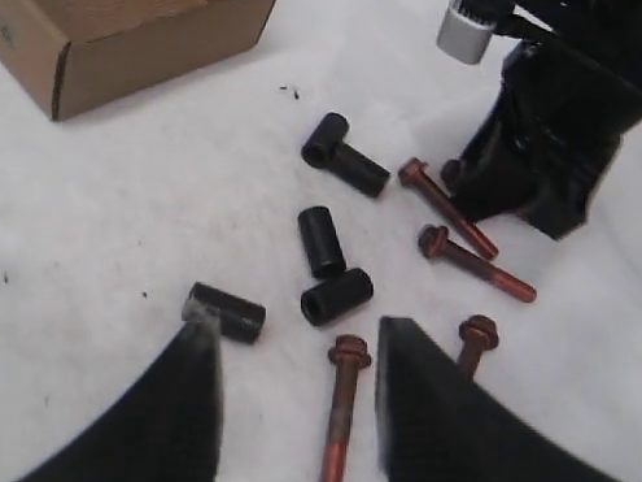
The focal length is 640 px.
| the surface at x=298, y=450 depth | 263 mm |
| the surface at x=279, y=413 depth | 267 mm |
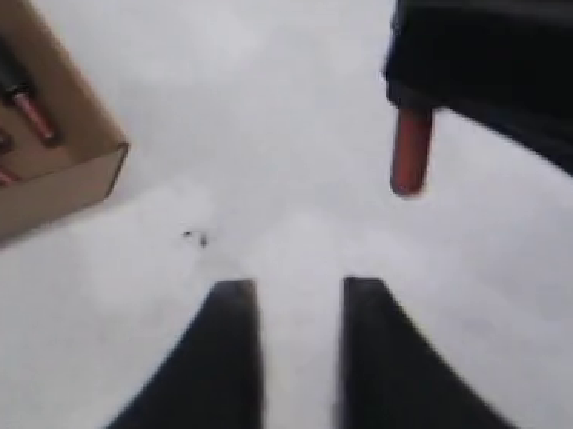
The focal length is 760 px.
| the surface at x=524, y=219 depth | 507 mm |
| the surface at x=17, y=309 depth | 346 mm |
